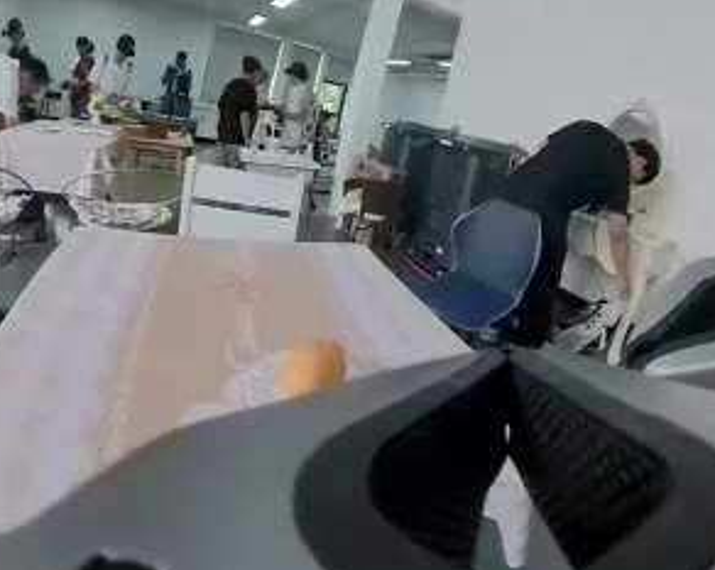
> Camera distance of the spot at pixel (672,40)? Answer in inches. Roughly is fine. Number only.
54
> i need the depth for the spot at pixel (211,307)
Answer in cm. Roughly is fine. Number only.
66
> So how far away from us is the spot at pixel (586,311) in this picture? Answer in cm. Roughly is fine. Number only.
223
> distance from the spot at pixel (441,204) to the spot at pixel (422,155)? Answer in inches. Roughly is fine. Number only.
19
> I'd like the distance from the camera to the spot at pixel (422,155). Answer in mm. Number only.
2727
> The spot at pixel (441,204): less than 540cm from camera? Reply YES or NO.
YES
